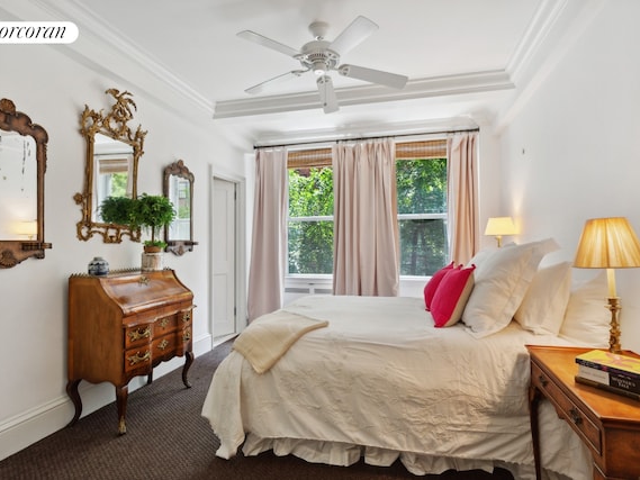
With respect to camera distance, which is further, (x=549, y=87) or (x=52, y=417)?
(x=549, y=87)

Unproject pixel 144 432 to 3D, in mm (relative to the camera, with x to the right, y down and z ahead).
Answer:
(-1115, 1223, 2240)

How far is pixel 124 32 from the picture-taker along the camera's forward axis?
97.5 inches

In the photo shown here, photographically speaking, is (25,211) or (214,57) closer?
(25,211)

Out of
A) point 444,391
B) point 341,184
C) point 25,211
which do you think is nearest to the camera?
point 444,391

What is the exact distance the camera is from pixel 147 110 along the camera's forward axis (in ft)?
10.2

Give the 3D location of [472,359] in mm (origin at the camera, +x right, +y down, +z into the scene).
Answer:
(762, 593, 1771)

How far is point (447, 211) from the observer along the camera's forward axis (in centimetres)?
449

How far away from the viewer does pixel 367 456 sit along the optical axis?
1881 mm

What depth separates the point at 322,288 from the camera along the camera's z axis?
486 cm

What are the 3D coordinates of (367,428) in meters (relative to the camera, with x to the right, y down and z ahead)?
(0.24, 0.97, 1.83)

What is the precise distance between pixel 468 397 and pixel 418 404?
0.24 meters

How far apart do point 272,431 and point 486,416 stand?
1097 millimetres

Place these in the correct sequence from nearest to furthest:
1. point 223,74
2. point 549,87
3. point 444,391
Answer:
point 444,391 → point 549,87 → point 223,74

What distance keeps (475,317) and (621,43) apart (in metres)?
1.54

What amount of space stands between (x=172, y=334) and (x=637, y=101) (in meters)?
3.13

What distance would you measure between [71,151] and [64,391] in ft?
5.30

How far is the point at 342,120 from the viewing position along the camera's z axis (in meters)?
4.26

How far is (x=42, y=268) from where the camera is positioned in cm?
221

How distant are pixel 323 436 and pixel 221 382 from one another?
0.63m

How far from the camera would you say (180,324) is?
9.19ft

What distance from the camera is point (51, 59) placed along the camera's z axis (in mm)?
2272

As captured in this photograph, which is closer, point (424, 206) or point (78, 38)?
point (78, 38)
